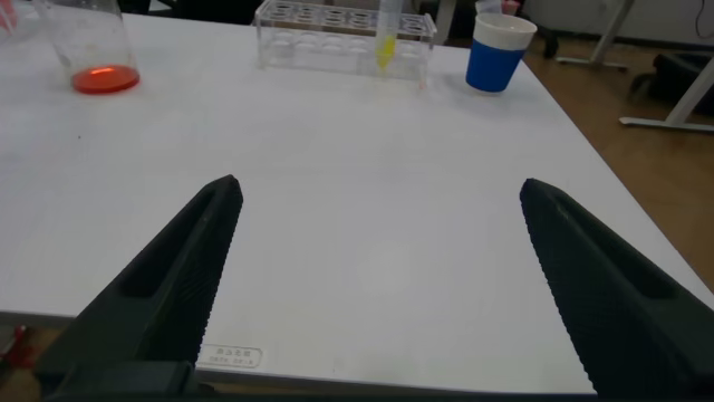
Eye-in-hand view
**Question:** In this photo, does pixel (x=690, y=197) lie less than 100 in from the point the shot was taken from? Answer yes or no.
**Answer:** Yes.

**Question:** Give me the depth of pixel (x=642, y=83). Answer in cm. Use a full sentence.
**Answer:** Looking through the camera, pixel (x=642, y=83) is about 249.4 cm away.

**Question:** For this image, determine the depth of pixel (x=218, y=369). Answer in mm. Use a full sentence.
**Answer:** From the lens, pixel (x=218, y=369) is about 212 mm away.

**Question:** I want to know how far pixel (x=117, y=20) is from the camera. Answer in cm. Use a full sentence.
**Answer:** From where the picture was taken, pixel (x=117, y=20) is about 39.6 cm away.

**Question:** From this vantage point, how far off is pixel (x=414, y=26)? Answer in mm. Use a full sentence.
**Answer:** Relative to the camera, pixel (x=414, y=26) sits at a depth of 510 mm.

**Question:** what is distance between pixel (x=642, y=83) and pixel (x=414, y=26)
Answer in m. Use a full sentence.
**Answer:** Between pixel (x=642, y=83) and pixel (x=414, y=26), the distance is 2.824 m.

